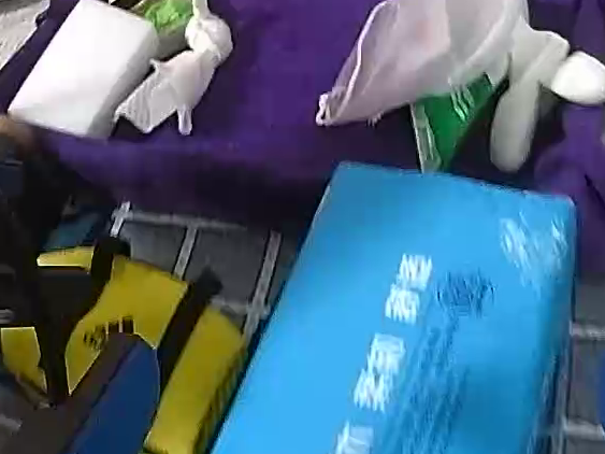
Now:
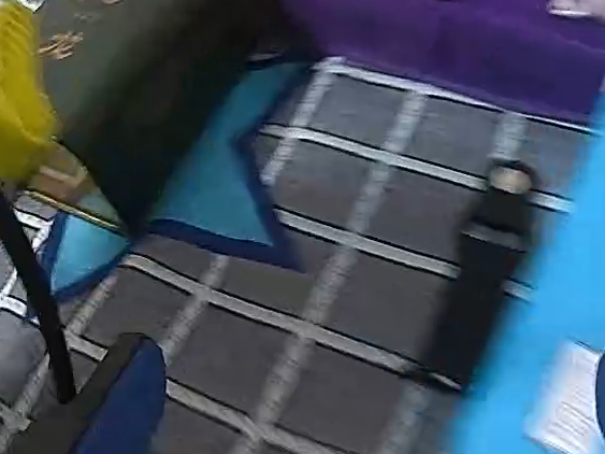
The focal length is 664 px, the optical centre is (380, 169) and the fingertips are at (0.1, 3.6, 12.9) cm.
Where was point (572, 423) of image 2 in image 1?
out of view
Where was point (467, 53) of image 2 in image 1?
[226, 185]
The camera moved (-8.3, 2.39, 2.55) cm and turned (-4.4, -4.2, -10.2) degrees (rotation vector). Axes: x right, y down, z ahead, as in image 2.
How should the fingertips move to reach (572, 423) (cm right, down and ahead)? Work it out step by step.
Same point in image 1: out of view, so can't triangulate
Depth by eye ≈ 14.0 cm
Right of the camera ≈ 4.4 cm
Down from the camera ≈ 5.8 cm
Offset = (right, down, depth) - fingertips = (4.4, 5.8, 14.0) - (0.1, 3.6, 12.9) = (4.3, 2.2, 1.1) cm
Would the fingertips close on that exact spot? no
